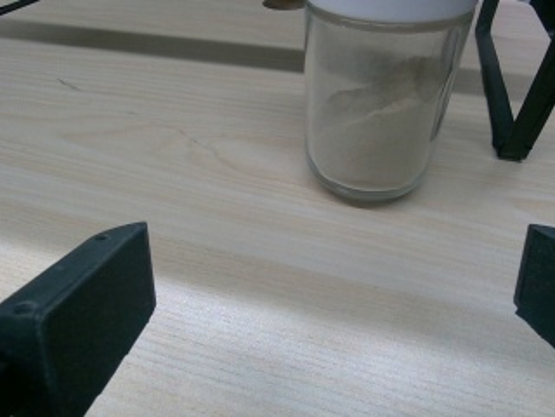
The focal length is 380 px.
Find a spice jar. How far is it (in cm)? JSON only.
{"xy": [384, 44], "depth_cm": 18.3}
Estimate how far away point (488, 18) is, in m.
0.457
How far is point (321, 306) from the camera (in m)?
0.195
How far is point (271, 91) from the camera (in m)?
0.354
